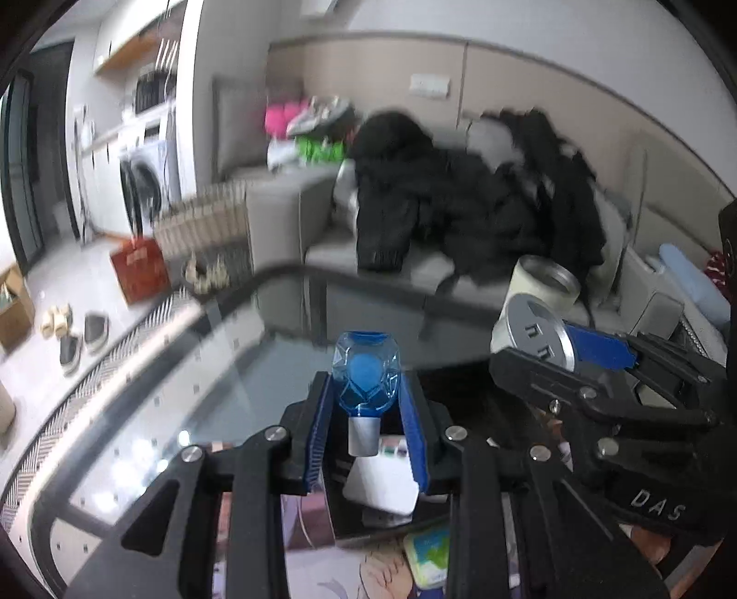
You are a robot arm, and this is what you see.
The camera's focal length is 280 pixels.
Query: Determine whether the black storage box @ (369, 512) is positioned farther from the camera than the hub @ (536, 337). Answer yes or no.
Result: yes
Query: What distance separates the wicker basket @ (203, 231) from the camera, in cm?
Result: Depth: 83.6 cm.
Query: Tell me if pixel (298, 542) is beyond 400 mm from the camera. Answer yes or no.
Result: no
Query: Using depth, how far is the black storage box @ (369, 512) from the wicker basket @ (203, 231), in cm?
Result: About 96.7 cm apart.
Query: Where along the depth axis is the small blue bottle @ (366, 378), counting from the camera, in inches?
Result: Estimated at 4.6 in.
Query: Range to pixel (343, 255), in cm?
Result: 73.3 cm.
